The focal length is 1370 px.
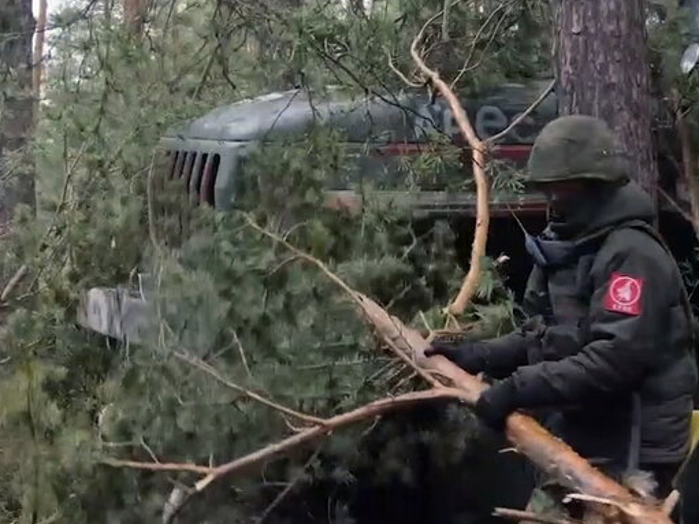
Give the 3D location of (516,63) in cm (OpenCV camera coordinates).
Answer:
(71, -85, 586)

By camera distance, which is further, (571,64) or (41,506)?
(571,64)

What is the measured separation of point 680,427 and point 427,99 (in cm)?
187

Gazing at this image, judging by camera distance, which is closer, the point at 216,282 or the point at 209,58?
the point at 216,282

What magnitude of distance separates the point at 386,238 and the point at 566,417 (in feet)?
2.89

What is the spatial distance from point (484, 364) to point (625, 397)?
43 centimetres

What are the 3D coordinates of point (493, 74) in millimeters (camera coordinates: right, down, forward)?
(597, -780, 5709)

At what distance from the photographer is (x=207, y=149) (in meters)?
5.38

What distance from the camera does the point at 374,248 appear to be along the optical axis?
467cm

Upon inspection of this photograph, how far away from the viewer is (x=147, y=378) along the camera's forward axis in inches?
167

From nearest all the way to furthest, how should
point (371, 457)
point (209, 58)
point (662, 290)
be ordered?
1. point (662, 290)
2. point (371, 457)
3. point (209, 58)

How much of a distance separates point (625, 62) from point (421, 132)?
2.66 feet

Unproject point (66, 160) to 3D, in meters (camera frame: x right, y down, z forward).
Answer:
(-1.15, -0.41, 5.51)

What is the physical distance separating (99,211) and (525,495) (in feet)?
6.29

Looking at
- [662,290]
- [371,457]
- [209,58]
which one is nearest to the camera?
[662,290]

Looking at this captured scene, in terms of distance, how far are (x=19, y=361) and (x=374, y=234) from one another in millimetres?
1303

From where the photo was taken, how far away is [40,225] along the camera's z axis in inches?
218

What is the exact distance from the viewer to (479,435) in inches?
187

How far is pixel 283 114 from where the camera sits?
17.3 ft

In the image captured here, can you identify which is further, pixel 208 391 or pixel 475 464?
pixel 475 464

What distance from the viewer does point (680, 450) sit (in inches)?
163

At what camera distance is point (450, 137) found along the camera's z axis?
5.27 meters

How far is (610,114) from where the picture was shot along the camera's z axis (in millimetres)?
5099
